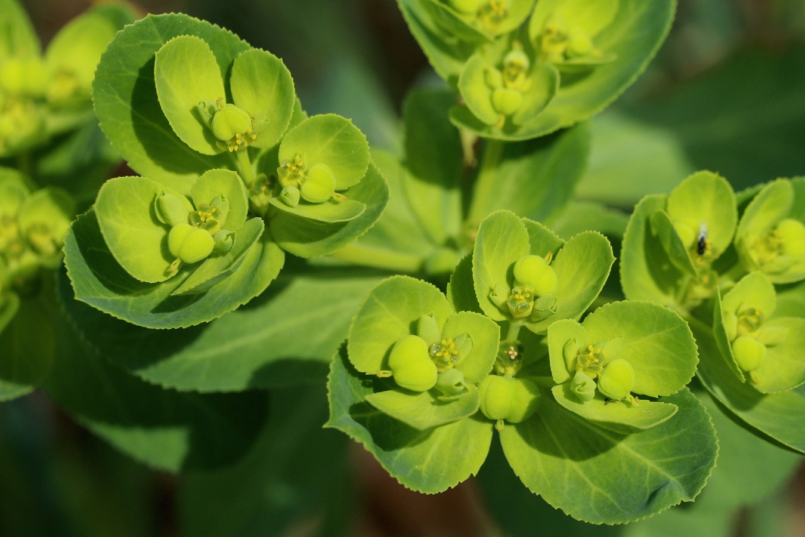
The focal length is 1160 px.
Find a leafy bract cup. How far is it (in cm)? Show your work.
Pixel: (421, 354)
Opposite edges: (370, 294), (474, 413)
Apparent size = √((474 − 370)² + (413 − 294)²) = 158 px
Actual size ≈ 1.2 cm
Distance from the camera = focal length × actual size / apparent size = 1160 × 1.2 / 158 = 8.8 cm
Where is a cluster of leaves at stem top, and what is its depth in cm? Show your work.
Pixel: (527, 378)
Opposite edges: (350, 333), (711, 423)
Apparent size = √((711 − 350)² + (423 − 333)²) = 372 px
Actual size ≈ 2.8 cm
Distance from the camera = focal length × actual size / apparent size = 1160 × 2.8 / 372 = 8.7 cm
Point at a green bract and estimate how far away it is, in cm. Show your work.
Pixel: (621, 363)
Opposite edges: (552, 376), (696, 350)
Apparent size = √((696 − 552)² + (376 − 350)²) = 146 px
Actual size ≈ 1.1 cm
Distance from the camera = focal length × actual size / apparent size = 1160 × 1.1 / 146 = 8.7 cm
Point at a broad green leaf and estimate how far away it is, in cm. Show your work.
Pixel: (237, 338)
Opposite edges: (102, 354), (351, 318)
Apparent size = √((351 − 102)² + (354 − 318)²) = 252 px
Actual size ≈ 2.4 cm
Distance from the camera = focal length × actual size / apparent size = 1160 × 2.4 / 252 = 11.0 cm
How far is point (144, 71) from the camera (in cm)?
9.3
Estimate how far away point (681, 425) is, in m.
0.09
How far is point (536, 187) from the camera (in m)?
0.11
